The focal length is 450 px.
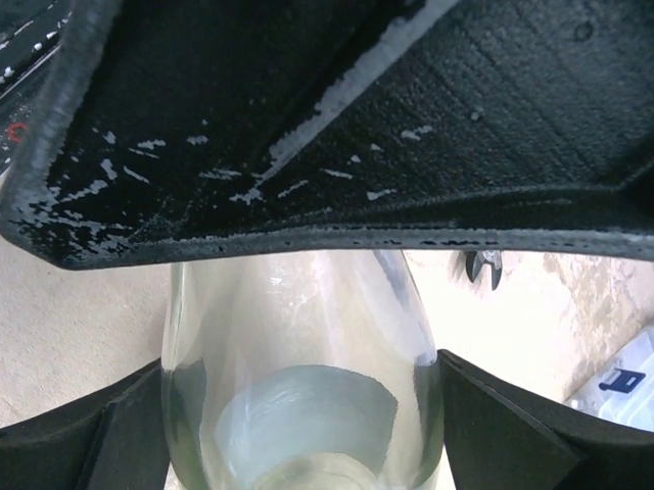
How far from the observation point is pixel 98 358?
205 mm

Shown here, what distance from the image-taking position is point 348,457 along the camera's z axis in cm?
11.1

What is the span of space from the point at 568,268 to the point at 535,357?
0.088m

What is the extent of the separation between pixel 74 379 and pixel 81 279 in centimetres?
4.6

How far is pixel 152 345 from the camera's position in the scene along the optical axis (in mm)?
218

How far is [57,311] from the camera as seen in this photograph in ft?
0.652

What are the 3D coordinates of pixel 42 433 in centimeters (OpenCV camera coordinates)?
(-4.7, 3.1, 7.1)

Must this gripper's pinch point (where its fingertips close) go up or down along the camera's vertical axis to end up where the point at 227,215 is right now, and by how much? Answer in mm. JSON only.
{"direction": "up", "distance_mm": 42}

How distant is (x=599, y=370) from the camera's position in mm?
393

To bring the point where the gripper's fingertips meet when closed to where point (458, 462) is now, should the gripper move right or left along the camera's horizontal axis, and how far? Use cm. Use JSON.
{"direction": "right", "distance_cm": 4.1}

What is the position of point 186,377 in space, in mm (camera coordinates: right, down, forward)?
(-39, 36, 121)

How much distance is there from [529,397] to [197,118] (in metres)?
0.087

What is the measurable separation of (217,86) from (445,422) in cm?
11.4

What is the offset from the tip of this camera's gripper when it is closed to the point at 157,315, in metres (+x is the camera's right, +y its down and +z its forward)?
(-0.079, -0.002, 0.075)

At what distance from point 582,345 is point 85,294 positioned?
39.2cm

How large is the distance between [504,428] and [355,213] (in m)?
0.060

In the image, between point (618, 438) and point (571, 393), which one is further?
point (571, 393)

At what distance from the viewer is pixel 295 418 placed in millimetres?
111

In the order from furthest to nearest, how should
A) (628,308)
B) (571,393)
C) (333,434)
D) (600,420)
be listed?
(628,308)
(571,393)
(333,434)
(600,420)

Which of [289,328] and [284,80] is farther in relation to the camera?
[289,328]

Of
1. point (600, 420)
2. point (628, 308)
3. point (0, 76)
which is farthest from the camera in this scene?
point (628, 308)

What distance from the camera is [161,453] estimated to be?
113 millimetres

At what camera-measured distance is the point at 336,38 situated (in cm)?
4.7

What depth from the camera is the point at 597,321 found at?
15.94 inches

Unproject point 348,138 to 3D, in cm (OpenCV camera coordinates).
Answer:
(0.3, -1.3, 5.4)

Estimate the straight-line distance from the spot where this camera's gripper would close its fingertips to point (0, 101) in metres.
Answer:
0.182
